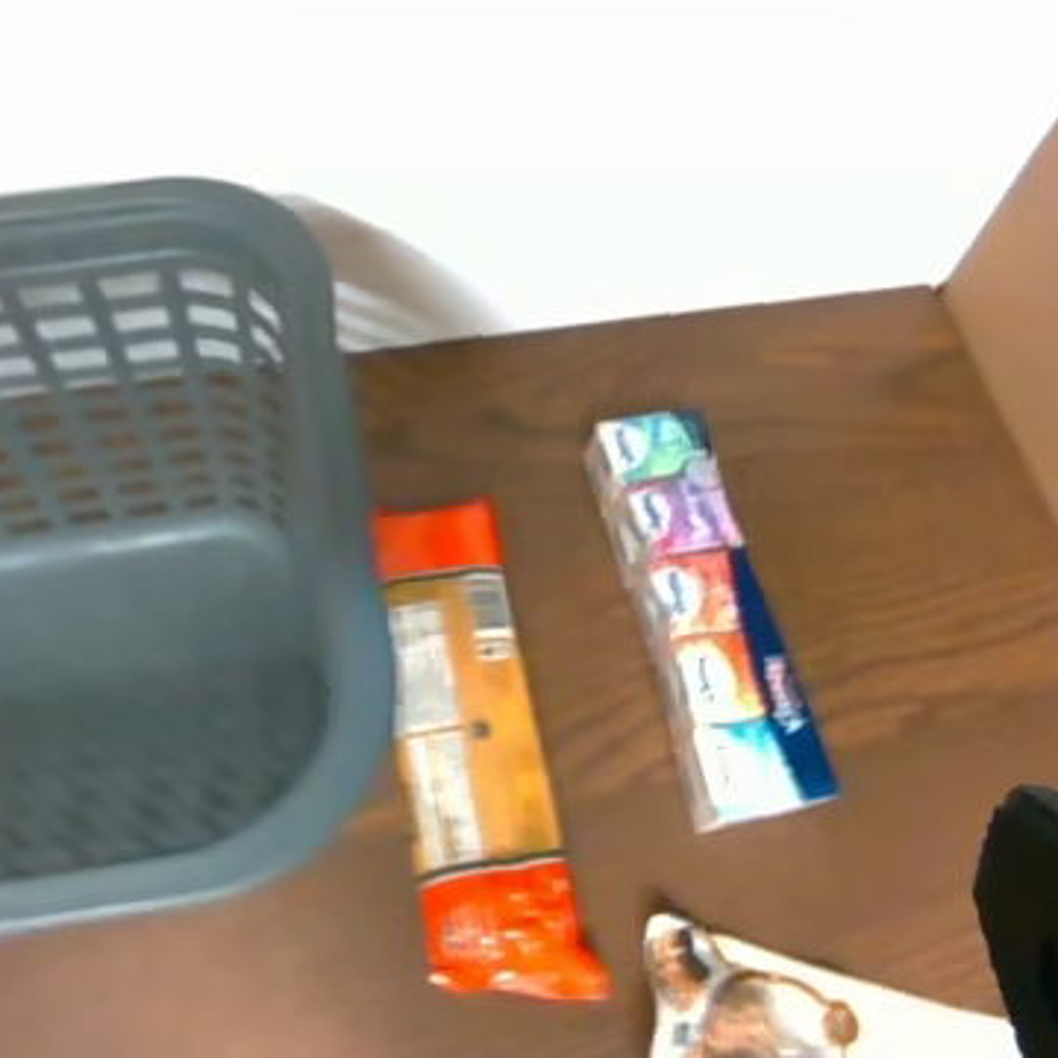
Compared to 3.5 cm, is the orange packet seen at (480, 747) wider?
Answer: Yes
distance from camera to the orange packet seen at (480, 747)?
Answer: It's 55.5 cm away.
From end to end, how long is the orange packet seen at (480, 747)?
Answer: around 29.2 cm
